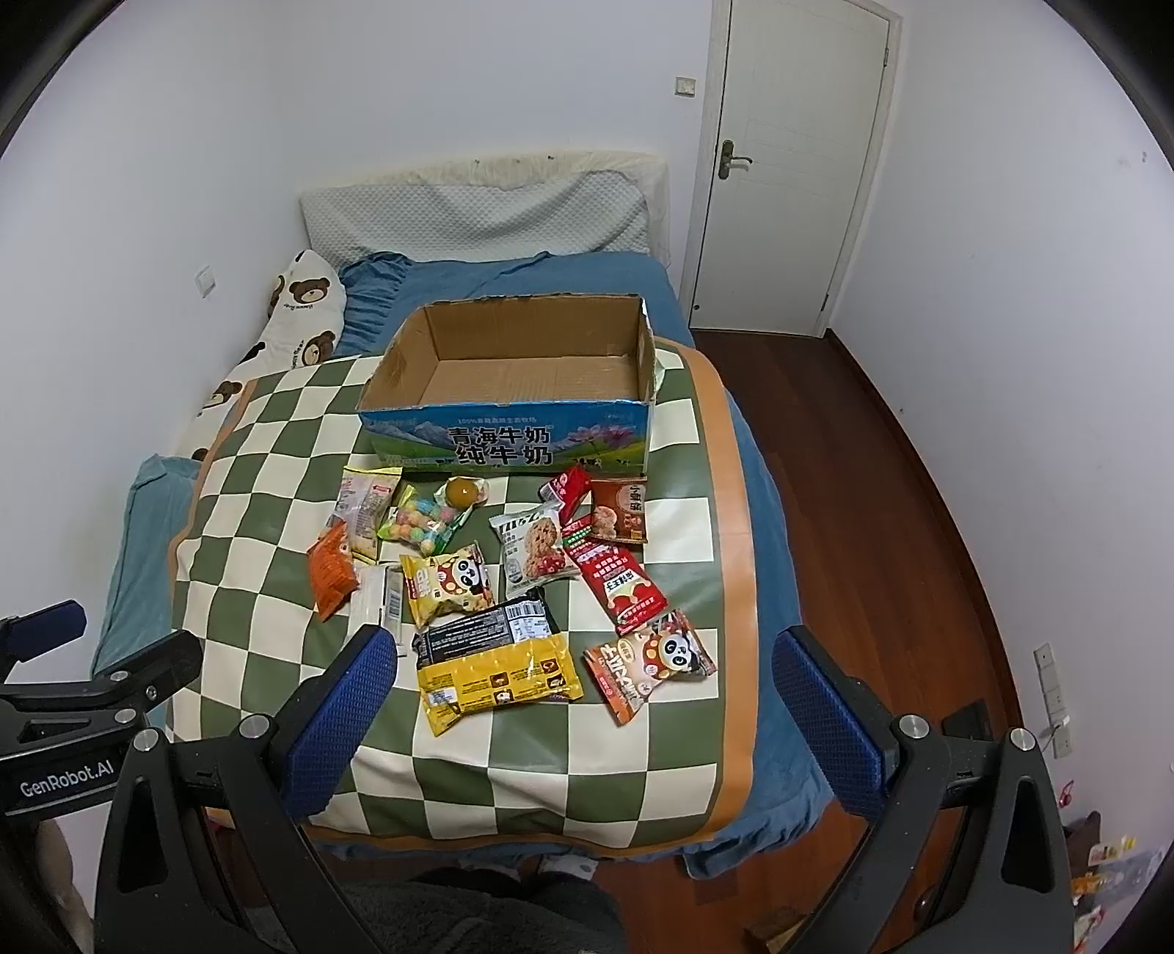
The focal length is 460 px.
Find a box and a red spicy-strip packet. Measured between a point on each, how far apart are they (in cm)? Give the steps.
Box: at (536, 382), depth ~ 54.7 cm
Red spicy-strip packet: at (629, 597), depth ~ 37.2 cm
Gap in the image plane ~ 24.4 cm
Depth gap = 54.7 - 37.2 = 17.5 cm
Total distance = sqrt(gap in the image plane**2 + depth gap**2) = sqrt(24.4**2 + 17.5**2) = 30.0 cm
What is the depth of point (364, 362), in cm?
59.2
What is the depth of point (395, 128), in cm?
121.3
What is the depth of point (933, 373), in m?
1.392
